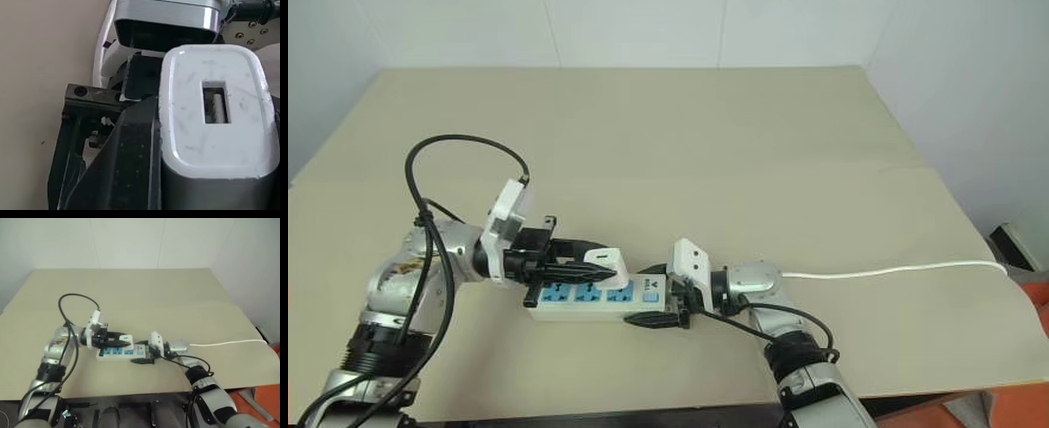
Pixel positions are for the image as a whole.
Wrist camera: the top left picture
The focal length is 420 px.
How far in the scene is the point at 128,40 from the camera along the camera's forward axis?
0.17 meters

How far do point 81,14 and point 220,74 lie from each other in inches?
12.49

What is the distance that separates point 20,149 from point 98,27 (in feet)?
0.51

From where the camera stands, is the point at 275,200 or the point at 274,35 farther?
the point at 274,35

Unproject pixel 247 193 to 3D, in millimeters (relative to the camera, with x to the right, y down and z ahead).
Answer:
(20, 16, 76)

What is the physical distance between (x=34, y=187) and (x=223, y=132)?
0.567 ft

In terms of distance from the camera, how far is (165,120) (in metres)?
0.08

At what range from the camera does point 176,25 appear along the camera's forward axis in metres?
0.16

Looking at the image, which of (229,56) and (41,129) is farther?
(41,129)

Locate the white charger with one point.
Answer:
(215,130)

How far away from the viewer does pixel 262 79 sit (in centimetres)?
8.8

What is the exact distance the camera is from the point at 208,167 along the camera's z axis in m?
0.07

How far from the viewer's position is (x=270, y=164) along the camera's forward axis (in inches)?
2.92

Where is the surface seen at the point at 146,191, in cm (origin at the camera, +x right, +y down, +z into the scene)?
(0.1, 1.3, 6.5)

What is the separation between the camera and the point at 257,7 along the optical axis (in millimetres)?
255

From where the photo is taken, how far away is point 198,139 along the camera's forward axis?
78 mm
